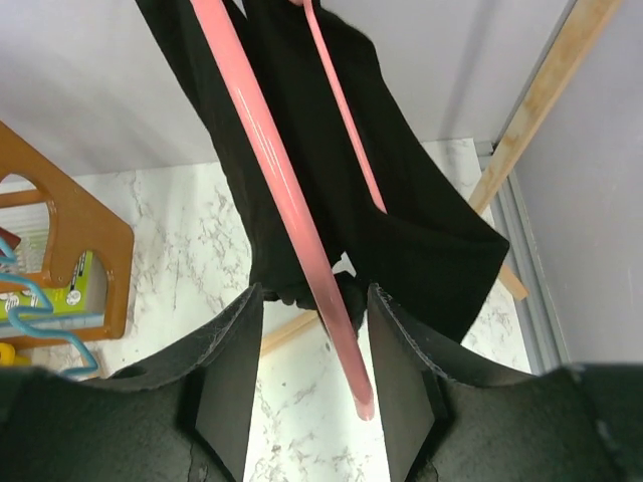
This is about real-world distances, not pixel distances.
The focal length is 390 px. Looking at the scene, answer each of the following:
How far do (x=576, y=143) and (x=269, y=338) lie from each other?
49.3cm

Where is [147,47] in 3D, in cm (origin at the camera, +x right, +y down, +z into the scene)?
(-22.1, -25.0, 50.0)

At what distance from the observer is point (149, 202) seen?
27.64 inches

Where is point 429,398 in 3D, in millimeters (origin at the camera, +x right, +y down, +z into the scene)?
(19, 27, 67)

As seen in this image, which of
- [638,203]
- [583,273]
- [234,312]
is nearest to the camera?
[234,312]

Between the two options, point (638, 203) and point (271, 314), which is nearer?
point (638, 203)

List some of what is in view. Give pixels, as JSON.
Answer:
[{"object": "black trousers", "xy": [403, 201]}, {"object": "pink hanger", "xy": [271, 151]}]

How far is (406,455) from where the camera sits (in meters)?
0.085

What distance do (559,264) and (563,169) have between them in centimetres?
13.8

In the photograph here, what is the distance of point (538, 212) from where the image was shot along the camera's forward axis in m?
0.614

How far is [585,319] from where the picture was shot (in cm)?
52.2

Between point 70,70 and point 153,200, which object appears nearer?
point 70,70

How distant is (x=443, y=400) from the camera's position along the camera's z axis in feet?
0.199

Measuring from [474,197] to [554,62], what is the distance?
0.230 m

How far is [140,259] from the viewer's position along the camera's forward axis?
65.7 cm

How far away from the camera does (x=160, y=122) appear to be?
62.4 cm

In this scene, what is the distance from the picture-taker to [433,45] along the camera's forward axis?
51.5 centimetres

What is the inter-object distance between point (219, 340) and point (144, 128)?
63.5cm
